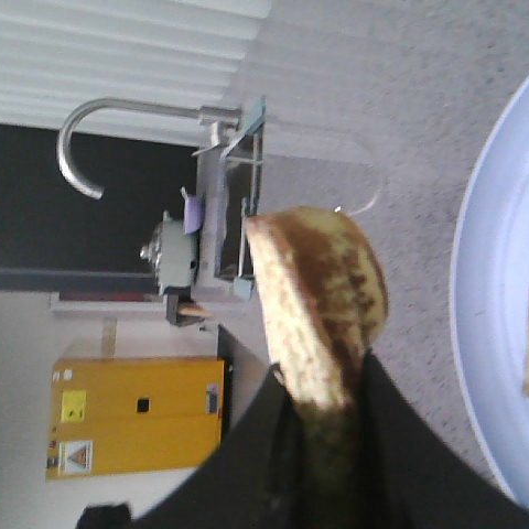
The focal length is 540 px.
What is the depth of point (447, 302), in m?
0.367
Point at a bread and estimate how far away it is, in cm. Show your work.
Pixel: (323, 294)
Edges: (306, 207), (359, 488)
Span in the image = sqrt((359 - 306)**2 + (488 - 207)**2) = 286 px
True span ~ 5.7 cm
Depth = focal length * true span / span in the image = 540 * 5.7 / 286 = 10.8 cm
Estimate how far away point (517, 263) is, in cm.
29.4
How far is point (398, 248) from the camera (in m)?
0.438
